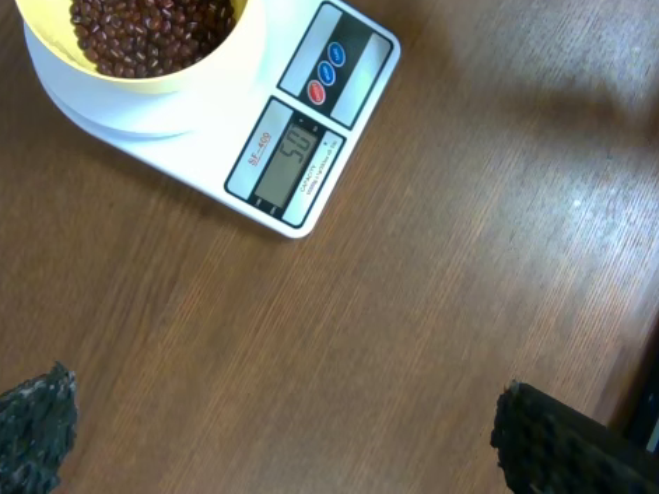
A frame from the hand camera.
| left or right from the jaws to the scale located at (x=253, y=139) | left |
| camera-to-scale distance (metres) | 0.285 |
